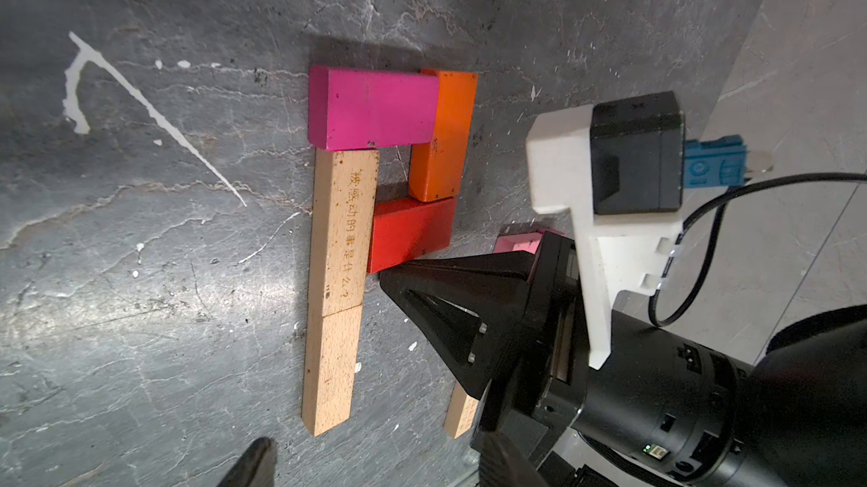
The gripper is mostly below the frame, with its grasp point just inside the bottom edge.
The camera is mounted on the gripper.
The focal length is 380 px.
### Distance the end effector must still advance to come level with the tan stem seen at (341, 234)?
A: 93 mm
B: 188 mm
A: 93 mm

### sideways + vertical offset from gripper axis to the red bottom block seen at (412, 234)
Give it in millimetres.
17 mm right, then 2 mm up

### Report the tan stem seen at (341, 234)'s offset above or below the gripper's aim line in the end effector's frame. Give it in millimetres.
16 mm up

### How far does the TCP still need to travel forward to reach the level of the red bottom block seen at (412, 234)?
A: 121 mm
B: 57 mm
A: 121 mm

